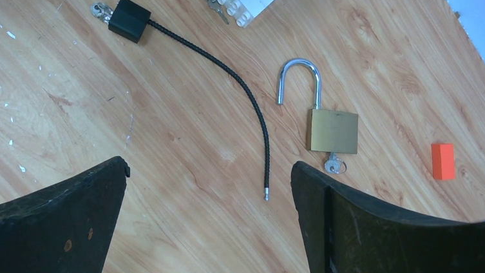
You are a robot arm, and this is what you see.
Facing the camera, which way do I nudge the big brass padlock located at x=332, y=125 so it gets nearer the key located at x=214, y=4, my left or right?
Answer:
Right
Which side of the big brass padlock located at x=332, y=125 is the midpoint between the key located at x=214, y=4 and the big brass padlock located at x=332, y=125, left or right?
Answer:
Left
